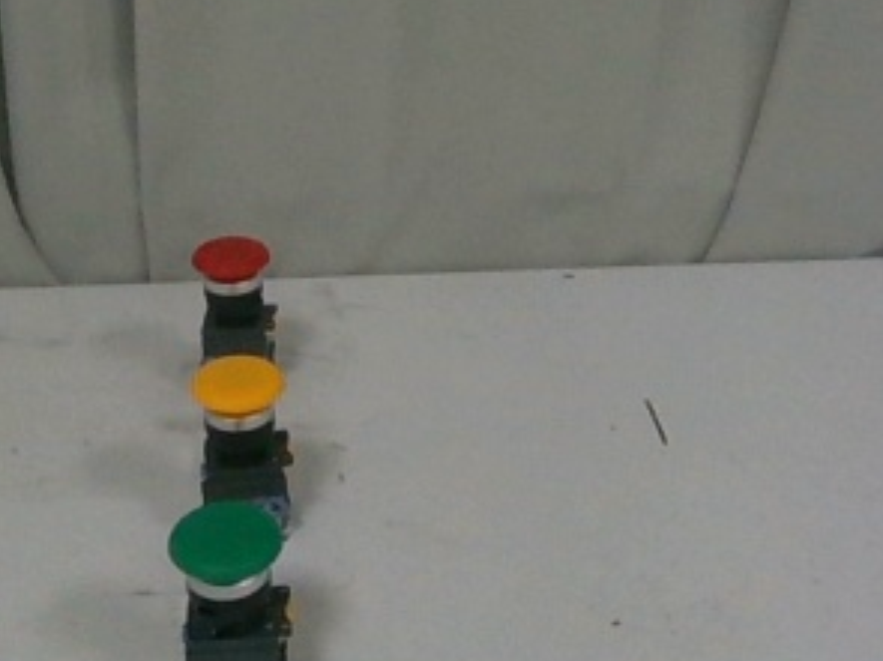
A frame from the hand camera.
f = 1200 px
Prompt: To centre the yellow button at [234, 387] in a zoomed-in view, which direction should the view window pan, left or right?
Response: left

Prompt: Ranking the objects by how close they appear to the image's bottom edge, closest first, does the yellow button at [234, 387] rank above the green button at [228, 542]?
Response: no

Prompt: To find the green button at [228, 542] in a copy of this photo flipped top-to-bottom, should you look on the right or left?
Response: left

